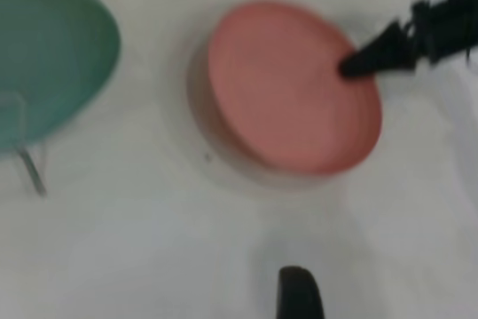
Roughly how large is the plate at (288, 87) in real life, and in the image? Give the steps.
True span ≈ 18.8 cm
Edges: (236, 6), (346, 169)
Apparent span = √((346 - 236)² + (169 - 6)²) = 197 px
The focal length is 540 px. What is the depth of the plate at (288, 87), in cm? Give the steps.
Depth = focal length × true span / apparent span = 540 × 18.8 / 197 = 51.5 cm
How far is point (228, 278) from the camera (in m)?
0.472
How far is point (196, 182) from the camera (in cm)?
49.3
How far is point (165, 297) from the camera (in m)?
0.444
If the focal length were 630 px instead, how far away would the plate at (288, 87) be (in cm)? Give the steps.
Depth = focal length × true span / apparent span = 630 × 18.8 / 197 = 60.1 cm
